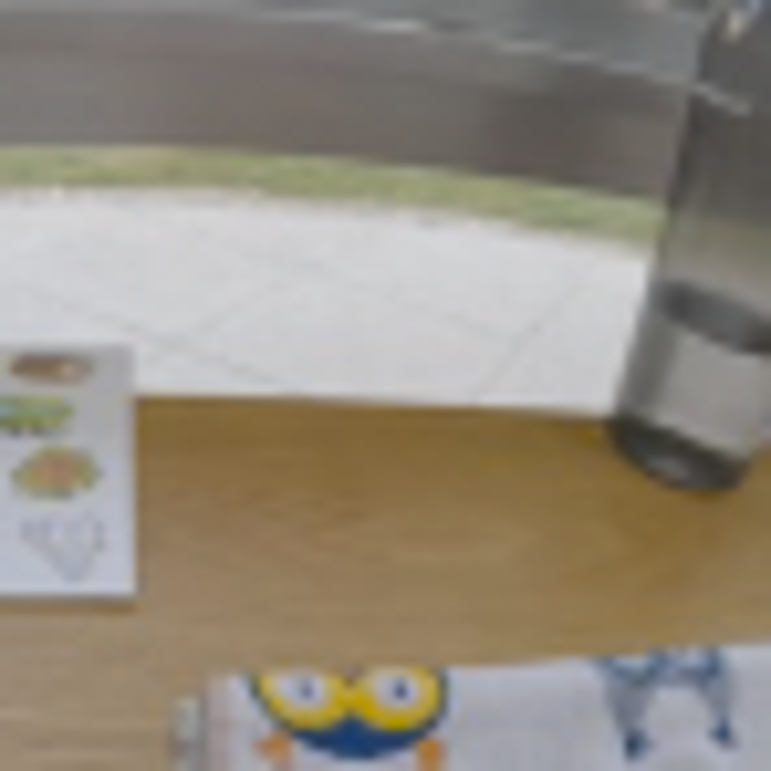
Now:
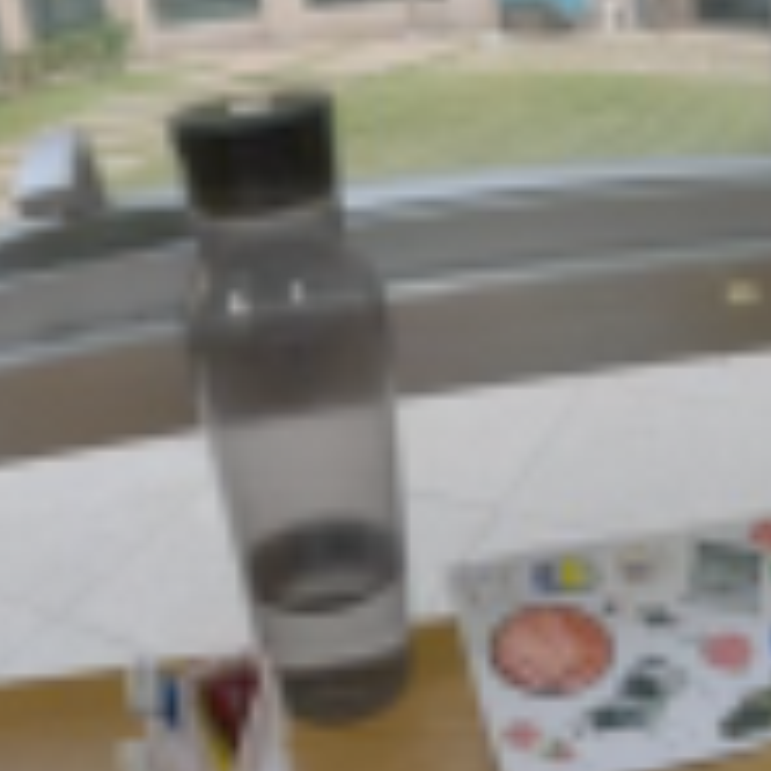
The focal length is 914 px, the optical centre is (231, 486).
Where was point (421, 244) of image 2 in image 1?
hidden
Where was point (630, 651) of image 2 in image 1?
out of view
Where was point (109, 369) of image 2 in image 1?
[500, 76]
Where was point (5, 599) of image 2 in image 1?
out of view
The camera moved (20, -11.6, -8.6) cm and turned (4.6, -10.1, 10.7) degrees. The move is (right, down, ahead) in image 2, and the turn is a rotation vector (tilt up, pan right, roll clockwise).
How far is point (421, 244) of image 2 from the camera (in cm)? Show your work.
Same point in image 1: hidden, so can't triangulate
Depth by eye ~ 41.4 cm
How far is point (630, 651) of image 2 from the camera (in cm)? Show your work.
Same point in image 1: out of view, so can't triangulate
Depth by eye ~ 38.3 cm
